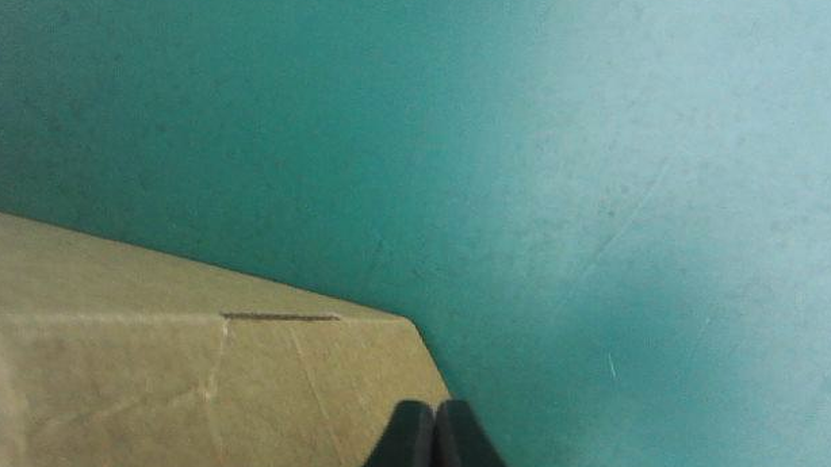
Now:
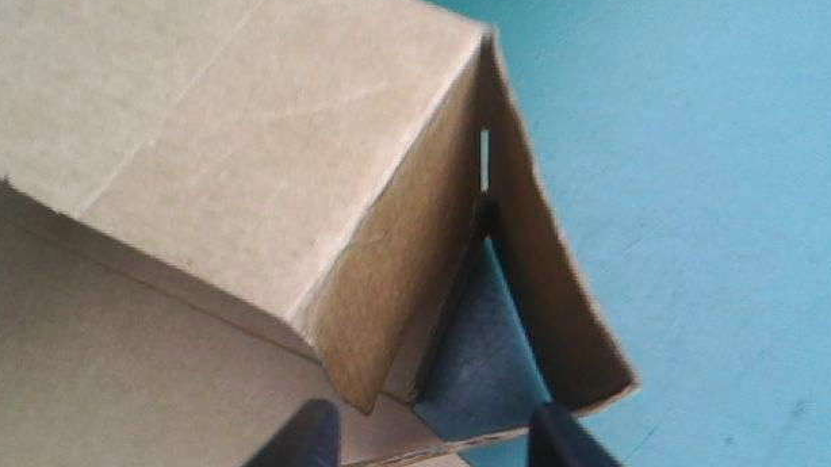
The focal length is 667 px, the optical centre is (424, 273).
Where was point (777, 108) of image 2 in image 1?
[764, 1]
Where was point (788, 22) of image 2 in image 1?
out of view
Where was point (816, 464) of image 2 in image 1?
out of view
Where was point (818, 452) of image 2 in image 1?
out of view
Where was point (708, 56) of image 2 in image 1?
out of view
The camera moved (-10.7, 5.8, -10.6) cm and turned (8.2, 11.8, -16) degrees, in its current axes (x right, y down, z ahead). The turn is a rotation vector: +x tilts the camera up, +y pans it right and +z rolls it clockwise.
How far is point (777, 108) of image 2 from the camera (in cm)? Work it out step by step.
In image 1: (764, 1)
Lens distortion: small
Corrected for the turn = (764, 1) rotated by (-8.2, -11.8, 16) degrees = (639, 196)
Parallax in x = 639 - 777 = -138 px
Pixels from centre = 639 - 424 = 215 px
Depth = (focal length * move right - pixels from centre * move ahead) / parallax = (667 * (-10.7) - 215 * (-10.6)) / (-138) = (-7136.9 - (-2279)) / (-138) = -4857.9 / (-138) = 35.2 cm
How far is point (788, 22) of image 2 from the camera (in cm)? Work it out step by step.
In image 1: out of view, so can't triangulate
Depth ≈ 36.0 cm
